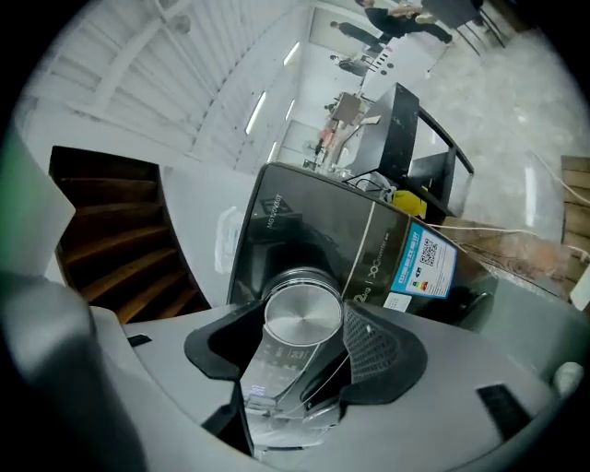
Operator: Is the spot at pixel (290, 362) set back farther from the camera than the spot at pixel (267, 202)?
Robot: yes
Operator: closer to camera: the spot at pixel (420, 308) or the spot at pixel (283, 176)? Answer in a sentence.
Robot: The spot at pixel (283, 176) is nearer the lens.
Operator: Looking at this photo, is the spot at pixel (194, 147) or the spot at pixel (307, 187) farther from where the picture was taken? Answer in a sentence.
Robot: The spot at pixel (194, 147) is farther.
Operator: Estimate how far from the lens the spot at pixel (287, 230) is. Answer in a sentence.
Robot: I'd estimate 10.2 cm.
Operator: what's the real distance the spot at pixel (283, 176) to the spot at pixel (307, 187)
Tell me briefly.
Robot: About 2.0 cm, straight-line.
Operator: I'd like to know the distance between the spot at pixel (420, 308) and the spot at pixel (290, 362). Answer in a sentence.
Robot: It comes to 16.8 cm.
